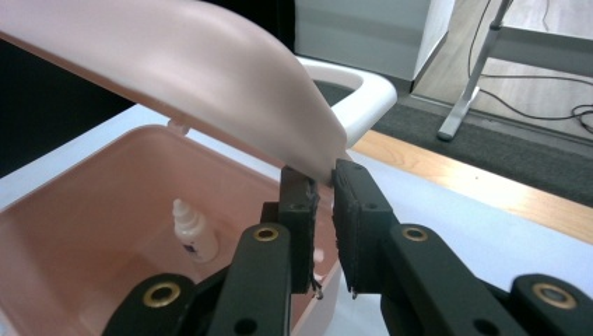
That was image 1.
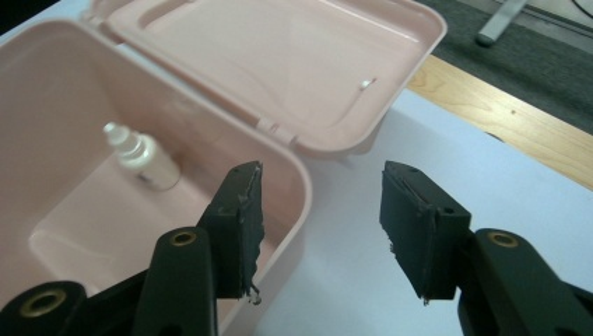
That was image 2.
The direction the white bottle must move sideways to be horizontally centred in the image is right.
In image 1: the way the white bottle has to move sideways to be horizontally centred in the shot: right.
